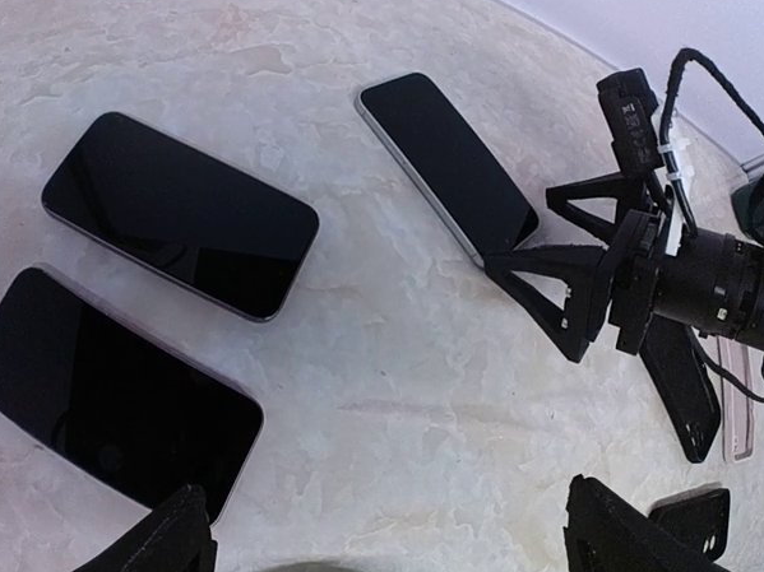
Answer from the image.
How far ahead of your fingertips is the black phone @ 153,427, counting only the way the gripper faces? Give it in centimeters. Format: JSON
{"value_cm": 7.4}
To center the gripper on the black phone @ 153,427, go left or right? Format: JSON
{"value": "left"}
